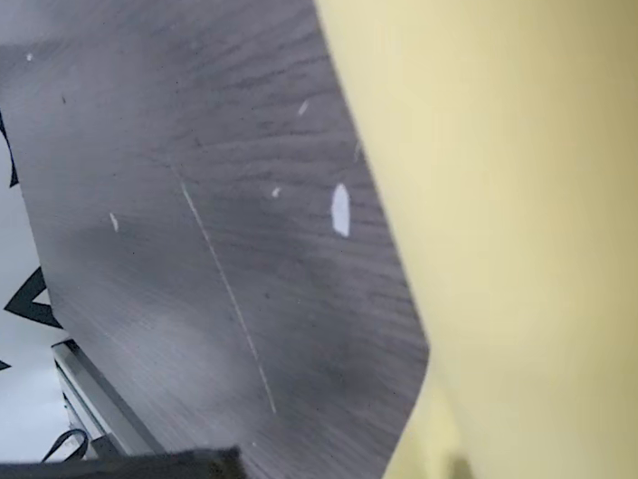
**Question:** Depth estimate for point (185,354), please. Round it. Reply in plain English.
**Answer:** Point (185,354) has a depth from the camera of 0.23 meters.

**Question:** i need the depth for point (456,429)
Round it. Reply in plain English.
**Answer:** Point (456,429) sits 0.09 meters from the camera.

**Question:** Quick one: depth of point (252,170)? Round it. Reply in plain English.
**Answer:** The distance from the camera to point (252,170) is 0.14 meters.

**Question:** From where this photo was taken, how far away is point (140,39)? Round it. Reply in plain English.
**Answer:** The camera is separated from point (140,39) by 0.18 meters.

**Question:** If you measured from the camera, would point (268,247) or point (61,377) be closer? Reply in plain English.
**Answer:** In the comparison between point (268,247) and point (61,377), the closer to the camera is point (268,247).

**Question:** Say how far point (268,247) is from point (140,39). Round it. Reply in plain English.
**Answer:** The direct distance between point (268,247) and point (140,39) works out to 0.08 meters.

